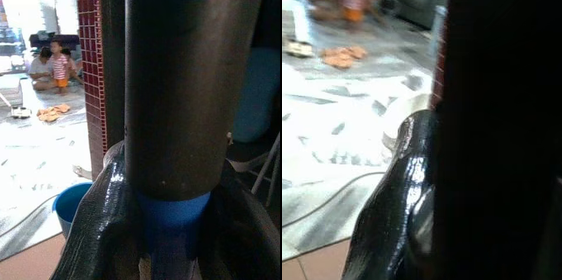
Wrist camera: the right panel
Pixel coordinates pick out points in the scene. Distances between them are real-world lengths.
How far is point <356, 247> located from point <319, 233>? 1.164 metres.
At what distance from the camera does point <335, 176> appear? 1.396 metres.
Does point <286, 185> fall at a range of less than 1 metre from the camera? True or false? False.
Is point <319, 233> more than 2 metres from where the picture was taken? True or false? False.
